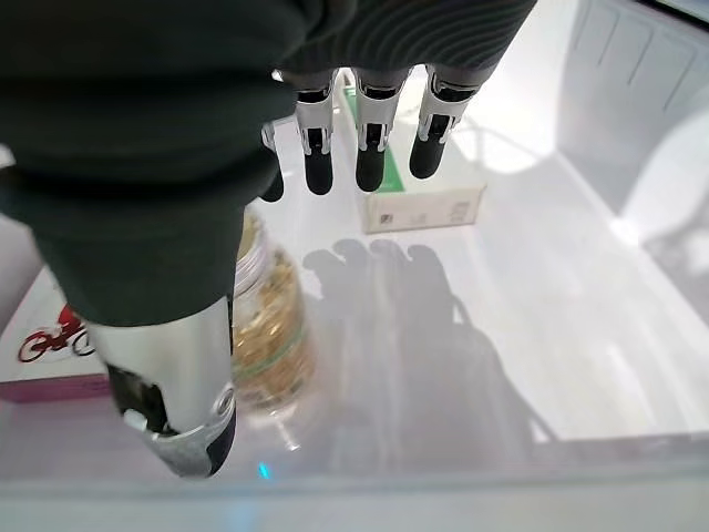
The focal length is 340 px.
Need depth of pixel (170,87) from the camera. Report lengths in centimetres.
Approx. 4 cm.
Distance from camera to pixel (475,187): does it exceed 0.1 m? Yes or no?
Yes.
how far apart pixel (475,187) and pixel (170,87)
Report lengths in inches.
Approx. 8 in.
